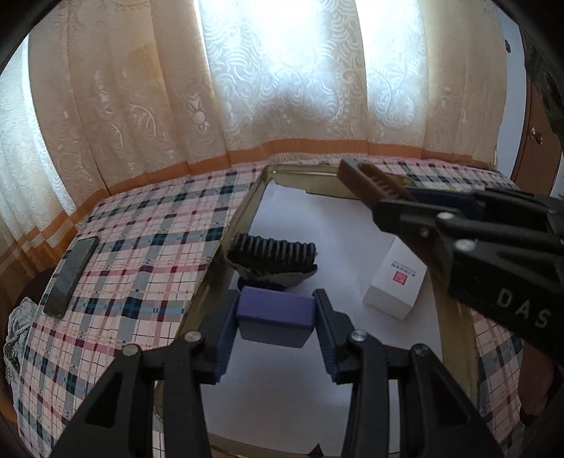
To land on the brown comb, should the purple block @ (269,317) move up or down on screen?
up
Is the shallow gold-rimmed tray @ (312,178) supposed to come closer to the camera or go farther from the camera to get to the purple block @ (269,317)?
closer
Is the width of the purple block @ (269,317) too great for fingers that open to 0.092 metres? Yes or no?
No
Keeping the purple block @ (269,317) where it is, which way must the white carton @ (394,288) be moved to reach it, right or left?
left
